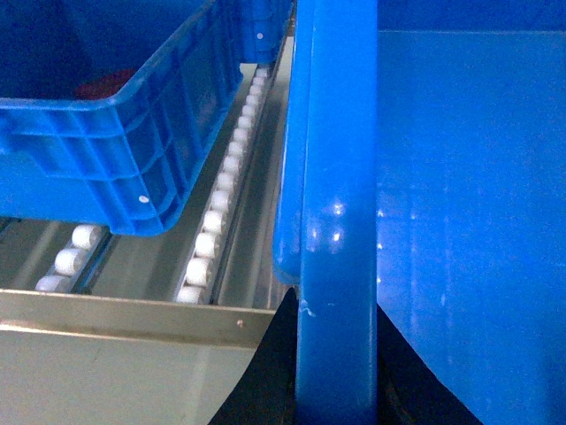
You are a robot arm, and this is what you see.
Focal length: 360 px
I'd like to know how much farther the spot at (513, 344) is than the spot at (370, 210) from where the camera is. 142 millimetres
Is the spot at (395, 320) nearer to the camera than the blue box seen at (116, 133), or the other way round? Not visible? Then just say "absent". The spot at (395, 320)
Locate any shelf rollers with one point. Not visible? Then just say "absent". (217, 222)
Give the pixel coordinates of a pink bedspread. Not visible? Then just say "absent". absent
